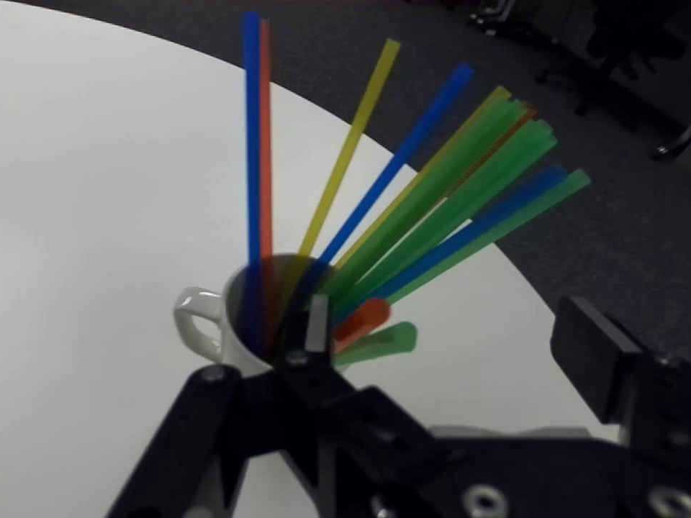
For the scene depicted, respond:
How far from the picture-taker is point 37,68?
21.05 inches

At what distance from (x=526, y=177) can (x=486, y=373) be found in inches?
75.00

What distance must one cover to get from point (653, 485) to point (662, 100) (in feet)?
11.652

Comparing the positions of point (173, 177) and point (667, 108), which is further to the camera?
point (667, 108)

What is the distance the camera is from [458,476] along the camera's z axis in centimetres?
7.7

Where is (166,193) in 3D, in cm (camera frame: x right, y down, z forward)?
(-17.0, -6.2, 46.8)

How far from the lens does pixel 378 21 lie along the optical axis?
2840 mm

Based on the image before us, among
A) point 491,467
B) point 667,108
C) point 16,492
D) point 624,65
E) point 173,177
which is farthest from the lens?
point 667,108

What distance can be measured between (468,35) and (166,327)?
10.520ft

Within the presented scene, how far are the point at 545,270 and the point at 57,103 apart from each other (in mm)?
1623

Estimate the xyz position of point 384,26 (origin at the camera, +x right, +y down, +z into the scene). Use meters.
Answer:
(0.224, -1.320, 2.796)

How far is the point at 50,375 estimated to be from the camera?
0.329 metres

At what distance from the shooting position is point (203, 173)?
0.502 meters

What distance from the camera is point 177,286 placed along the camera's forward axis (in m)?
0.403

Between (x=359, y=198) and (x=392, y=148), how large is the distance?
1509 millimetres

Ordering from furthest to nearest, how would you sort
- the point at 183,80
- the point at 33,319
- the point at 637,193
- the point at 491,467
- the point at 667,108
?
the point at 667,108
the point at 637,193
the point at 183,80
the point at 33,319
the point at 491,467

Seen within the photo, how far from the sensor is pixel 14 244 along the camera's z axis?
0.385 metres

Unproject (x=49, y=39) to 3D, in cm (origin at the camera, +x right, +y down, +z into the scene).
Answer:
(-34.6, -25.6, 57.7)

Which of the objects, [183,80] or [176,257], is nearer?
[176,257]

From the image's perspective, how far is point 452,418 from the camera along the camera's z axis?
15.53 inches

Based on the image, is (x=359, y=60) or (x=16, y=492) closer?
(x=16, y=492)

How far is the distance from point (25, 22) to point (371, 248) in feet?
1.902

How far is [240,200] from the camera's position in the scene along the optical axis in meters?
0.490
